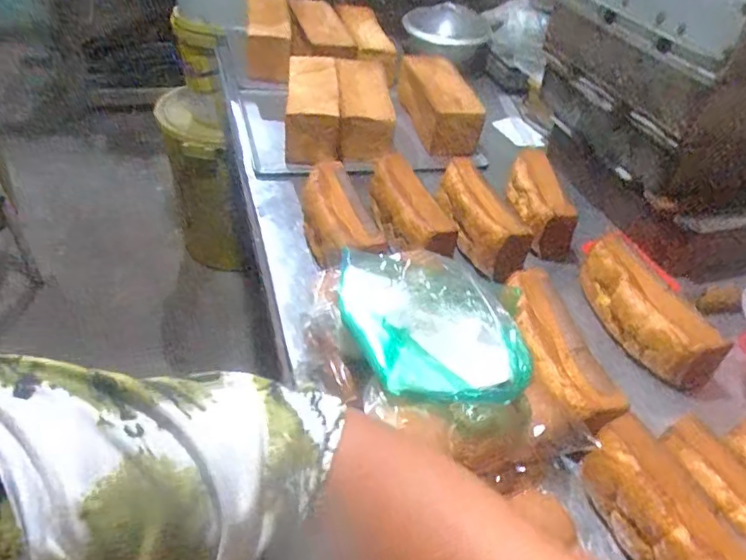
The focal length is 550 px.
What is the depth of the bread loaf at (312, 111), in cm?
105.6
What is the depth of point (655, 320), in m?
0.70
